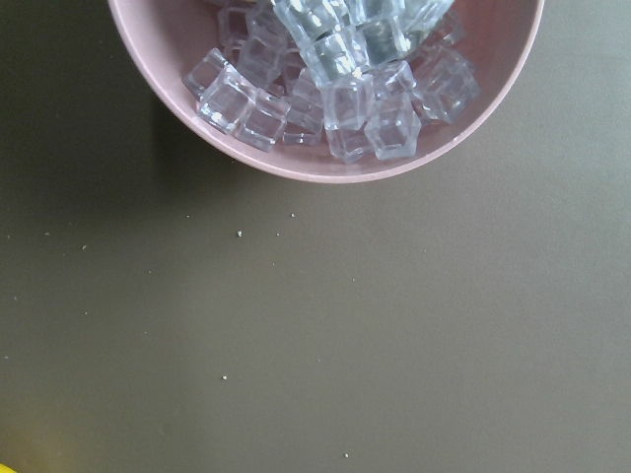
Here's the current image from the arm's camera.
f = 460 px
distance camera to the point at 464,427 (centimetres)	34.4
spatial distance the point at 455,281 to the point at 464,427 (centimetres)	11.3
distance camera to the point at 283,361 (centimetres)	32.0
distance from the point at 283,361 to the point at 552,229 (centimetres)	21.9
